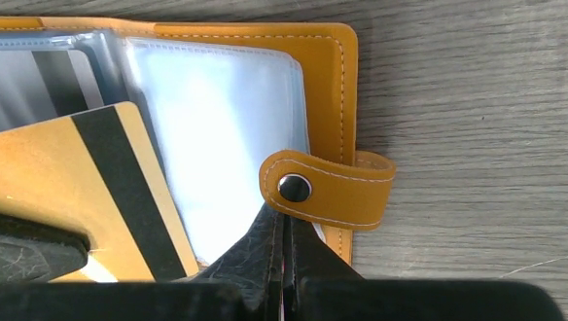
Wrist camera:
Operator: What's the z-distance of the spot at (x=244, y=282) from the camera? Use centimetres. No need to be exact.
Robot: 8 cm
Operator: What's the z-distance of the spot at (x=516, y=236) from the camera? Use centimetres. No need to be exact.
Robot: 14 cm
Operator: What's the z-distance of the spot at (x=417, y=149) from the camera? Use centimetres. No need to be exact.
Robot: 13 cm
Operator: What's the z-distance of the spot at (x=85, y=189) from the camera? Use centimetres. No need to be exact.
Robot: 14 cm
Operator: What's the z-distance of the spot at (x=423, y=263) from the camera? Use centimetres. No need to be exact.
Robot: 15 cm
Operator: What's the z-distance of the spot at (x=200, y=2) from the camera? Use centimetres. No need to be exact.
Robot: 12 cm
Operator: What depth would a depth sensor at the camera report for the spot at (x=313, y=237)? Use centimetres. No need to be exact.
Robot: 11 cm
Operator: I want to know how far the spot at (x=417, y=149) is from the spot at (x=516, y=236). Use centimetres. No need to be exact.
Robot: 5 cm
